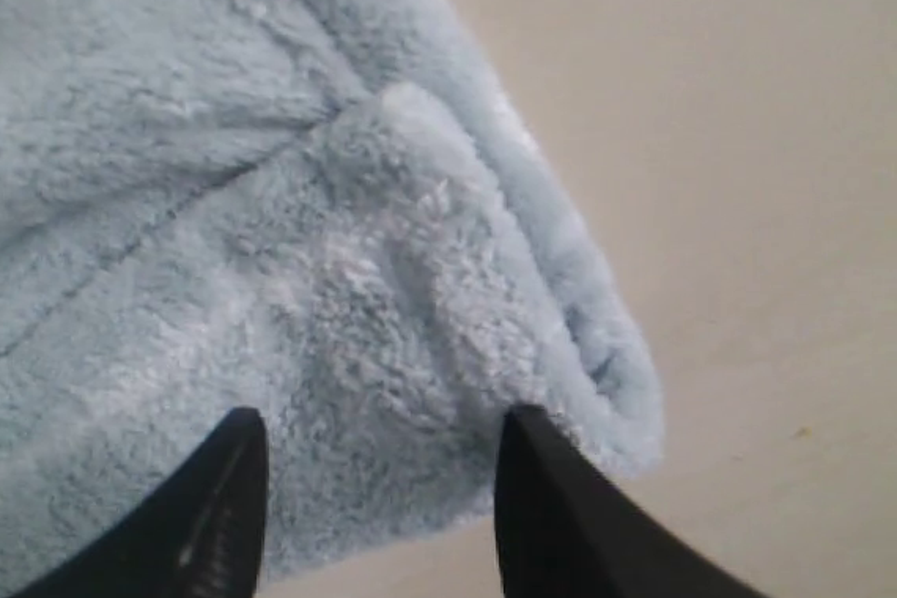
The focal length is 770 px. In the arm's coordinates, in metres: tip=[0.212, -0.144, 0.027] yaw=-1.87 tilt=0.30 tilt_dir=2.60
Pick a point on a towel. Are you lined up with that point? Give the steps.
Towel: pixel (216, 166)
Spot straight below the gripper: (392, 409)
Gap right in the image ≈ -0.030 m
Gap up in the image ≈ 0.036 m
Image right, in the arm's axes = (cos(yaw), sin(yaw)) = (cos(-1.87), sin(-1.87)) = (-0.295, -0.956)
Image up, in the arm's axes = (-sin(yaw), cos(yaw)) = (0.956, -0.295)
Move = gap right * image right + gap up * image up = -0.030 * (-0.295, -0.956) + 0.036 * (0.956, -0.295) = (0.043, 0.018) m
Goal = tip + move = (0.212, -0.144) + (0.043, 0.018) = (0.255, -0.126) m
Distance to move = sqrt(0.043^2 + 0.018^2) = 0.047 m
Lined up (within 0.02 m)? 0.047 >= 0.02, so no
